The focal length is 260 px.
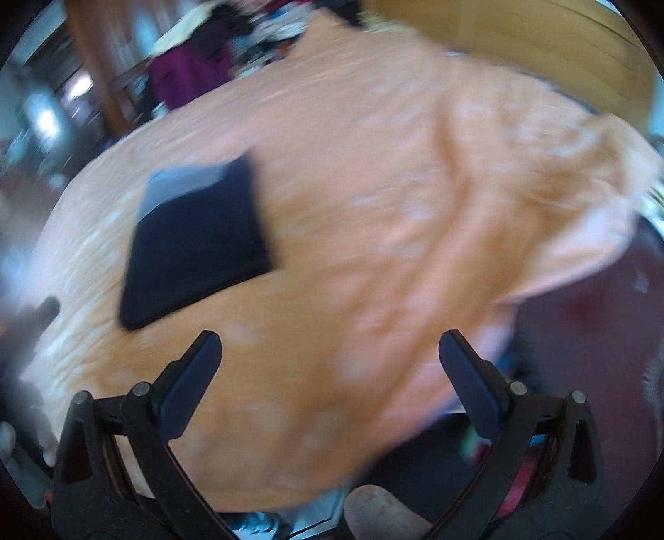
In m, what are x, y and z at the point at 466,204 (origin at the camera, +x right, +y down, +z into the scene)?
(0.184, -0.082, 0.298)

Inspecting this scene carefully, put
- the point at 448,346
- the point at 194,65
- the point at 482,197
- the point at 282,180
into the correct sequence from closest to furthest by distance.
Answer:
the point at 448,346
the point at 482,197
the point at 282,180
the point at 194,65

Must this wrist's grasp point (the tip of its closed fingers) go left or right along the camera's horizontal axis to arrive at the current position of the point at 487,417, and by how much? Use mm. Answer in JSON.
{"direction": "right", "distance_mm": 50}

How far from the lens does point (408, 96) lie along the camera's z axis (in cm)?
46.0

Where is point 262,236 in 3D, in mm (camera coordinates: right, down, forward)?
(-84, -38, 321)

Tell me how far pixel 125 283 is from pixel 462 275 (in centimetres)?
46.7

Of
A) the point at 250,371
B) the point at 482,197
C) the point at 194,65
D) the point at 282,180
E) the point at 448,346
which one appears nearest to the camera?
the point at 448,346

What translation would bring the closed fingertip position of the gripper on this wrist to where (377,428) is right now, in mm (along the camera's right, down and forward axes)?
(42, 103, 56)

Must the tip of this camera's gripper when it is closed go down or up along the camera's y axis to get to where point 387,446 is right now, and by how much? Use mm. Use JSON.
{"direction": "down", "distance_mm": 117}

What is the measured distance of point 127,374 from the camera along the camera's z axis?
23.8 cm

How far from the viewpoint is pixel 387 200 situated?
33.8cm

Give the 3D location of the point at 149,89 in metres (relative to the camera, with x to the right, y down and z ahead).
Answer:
(-1.145, -1.136, 1.034)

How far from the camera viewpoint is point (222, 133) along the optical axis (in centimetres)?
55.9

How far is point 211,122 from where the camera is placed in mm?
645

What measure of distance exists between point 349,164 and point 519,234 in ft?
0.928

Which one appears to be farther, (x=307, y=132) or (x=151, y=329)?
(x=307, y=132)

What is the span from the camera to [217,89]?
937 millimetres

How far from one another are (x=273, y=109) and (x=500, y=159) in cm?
56.2

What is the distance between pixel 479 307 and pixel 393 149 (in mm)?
304

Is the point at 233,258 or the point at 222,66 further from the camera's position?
the point at 222,66

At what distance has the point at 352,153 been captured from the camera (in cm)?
41.5

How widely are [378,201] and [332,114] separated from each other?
309 mm

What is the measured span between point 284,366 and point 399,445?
132mm

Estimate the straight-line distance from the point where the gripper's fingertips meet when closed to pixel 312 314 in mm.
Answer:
138

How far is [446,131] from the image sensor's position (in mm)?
373

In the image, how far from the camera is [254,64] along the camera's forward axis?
113.5 centimetres

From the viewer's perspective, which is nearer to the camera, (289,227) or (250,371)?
(250,371)
